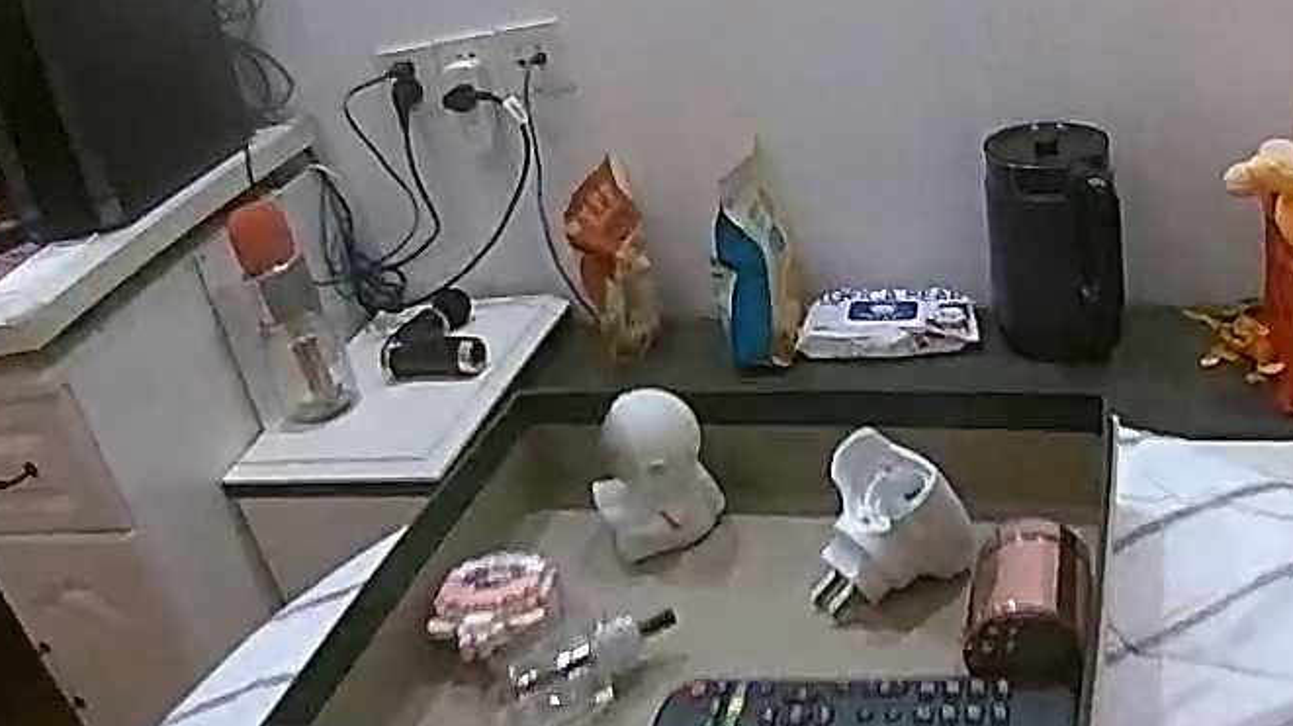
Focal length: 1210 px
(1) If the copper-coloured cylinder located at x=1031, y=599 is towed to the left on screen, is it being pulled toward the white figurine?
Solution: yes
(2) From the camera's view, to catch the white figurine before it topples sideways into the white plug adapter, put the support on its right or left side?
Solution: right
(3) Sorting detections by x ascending, would the white plug adapter come before or after an object sitting exactly at the image centre?
Solution: after
(4) In image coordinates where y increases downward, which object has the smaller y value: the copper-coloured cylinder located at x=1031, y=599 or the white figurine?
Solution: the white figurine
